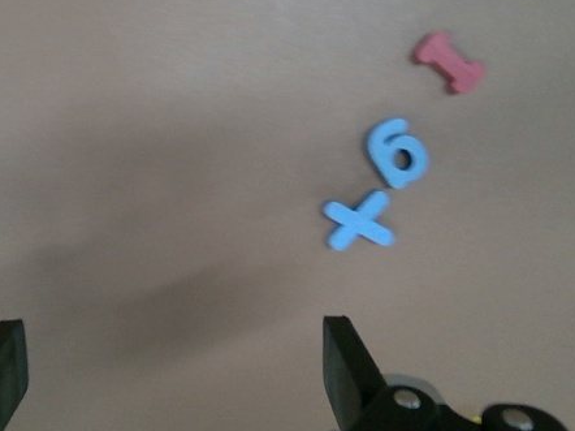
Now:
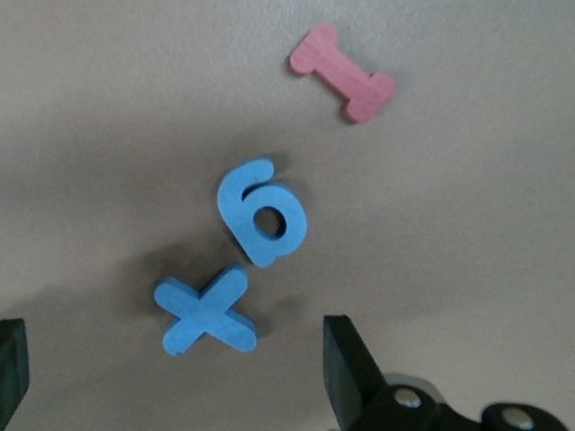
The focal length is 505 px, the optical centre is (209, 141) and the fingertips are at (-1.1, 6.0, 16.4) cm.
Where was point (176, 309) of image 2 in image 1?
[339, 218]
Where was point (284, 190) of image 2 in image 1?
[413, 138]
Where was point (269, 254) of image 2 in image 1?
[402, 180]
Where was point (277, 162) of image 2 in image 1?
[408, 120]
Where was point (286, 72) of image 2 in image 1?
[410, 61]
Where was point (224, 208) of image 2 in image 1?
[371, 150]
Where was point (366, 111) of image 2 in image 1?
[466, 86]
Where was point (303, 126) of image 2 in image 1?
[423, 97]
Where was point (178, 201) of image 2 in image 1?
[338, 147]
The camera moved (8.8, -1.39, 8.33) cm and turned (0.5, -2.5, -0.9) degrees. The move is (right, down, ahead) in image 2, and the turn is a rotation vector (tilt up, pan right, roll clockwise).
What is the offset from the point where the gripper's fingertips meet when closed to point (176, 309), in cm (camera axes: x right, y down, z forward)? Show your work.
Same point in image 1: (339, 218)
Lens distortion: small
Without the rotation = (339, 218) rotated by (-0.5, 2.5, 0.9) degrees = (362, 226)
Parallax in x = 362 - 176 = 186 px
Pixels from centre = 362 - 209 = 153 px
Depth = (focal length · move right - pixels from centre · move ahead) / parallax = (505 · 8.8 - 153 · 8.33) / 186 = (4444 - 1274.49) / 186 = 3169.51 / 186 = 17.0 cm
Right of the camera = (x - centre x) · depth / focal length = (176 - 209) · 17.0 / 505 = -1.1 cm
Down from the camera = (y - centre y) · depth / focal length = (309 - 141) · 17.0 / 505 = 5.7 cm
From the fingertips = (right, down, depth) - fingertips = (-1.1, 5.7, 17.0) - (-1.1, 6.0, 16.4) = (0.0, -0.3, 0.6) cm
Between the fingers? maybe
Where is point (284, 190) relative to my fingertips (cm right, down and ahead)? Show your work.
Same point in image 1: (413, 138)
Lens distortion: small
Without the rotation = (413, 138) rotated by (-0.5, 2.5, 0.9) degrees = (439, 146)
Parallax in x = 439 - 284 = 155 px
Pixels from centre = 439 - 209 = 230 px
Depth = (focal length · move right - pixels from centre · move ahead) / parallax = (505 · 8.8 - 230 · 8.33) / 155 = (4444 - 1915.9) / 155 = 2528.1 / 155 = 16.3 cm
Right of the camera = (x - centre x) · depth / focal length = (284 - 209) · 16.3 / 505 = 2.4 cm
Down from the camera = (y - centre y) · depth / focal length = (190 - 141) · 16.3 / 505 = 1.6 cm
From the fingertips = (right, down, depth) - fingertips = (2.4, 1.6, 16.3) - (-1.1, 6.0, 16.4) = (3.5, -4.4, -0.1) cm
Between the fingers? no
